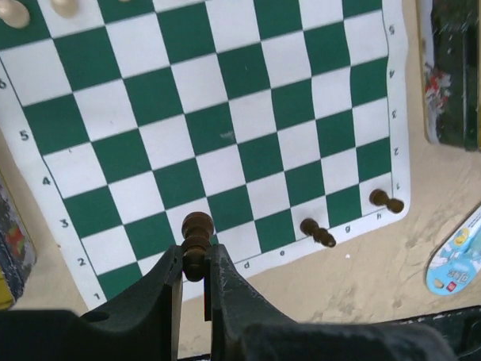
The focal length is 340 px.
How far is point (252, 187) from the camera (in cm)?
30.5
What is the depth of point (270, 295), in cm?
35.0
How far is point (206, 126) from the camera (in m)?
0.277
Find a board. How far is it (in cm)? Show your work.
Pixel: (216, 107)
Endpoints: (13, 153), (408, 153)
Apparent size = 408 − 13 = 395 px
Physical size ≈ 34.9 cm
Depth = focal length × physical size ÷ apparent size = 340 × 34.9 ÷ 395 = 30.0 cm
